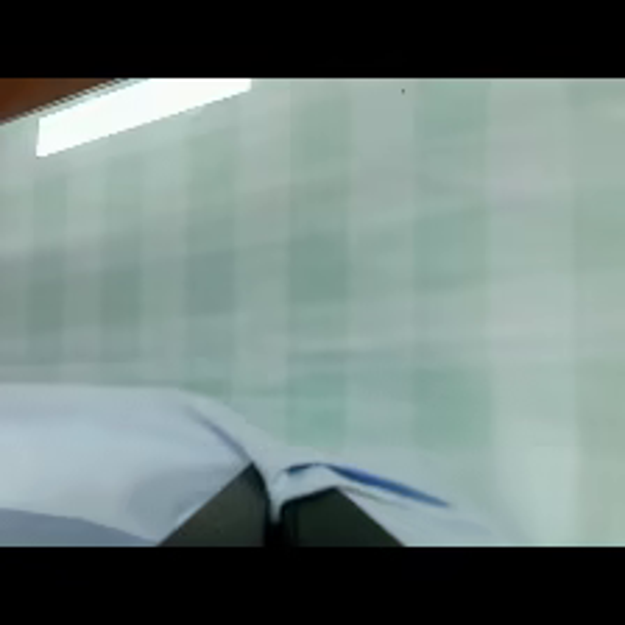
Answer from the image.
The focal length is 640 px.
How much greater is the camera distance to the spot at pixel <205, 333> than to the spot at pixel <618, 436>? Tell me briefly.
Approximately 125 millimetres.
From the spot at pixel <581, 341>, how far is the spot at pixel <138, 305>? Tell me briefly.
They're about 280 millimetres apart.
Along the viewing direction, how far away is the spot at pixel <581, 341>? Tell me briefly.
299 millimetres.
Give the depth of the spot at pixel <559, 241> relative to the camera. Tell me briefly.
It's 307 millimetres away.
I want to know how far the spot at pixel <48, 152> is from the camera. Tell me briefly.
502 millimetres from the camera.
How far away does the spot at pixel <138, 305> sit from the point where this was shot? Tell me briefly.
I'd estimate 444 millimetres.
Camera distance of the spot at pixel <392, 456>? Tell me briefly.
Roughly 342 millimetres.
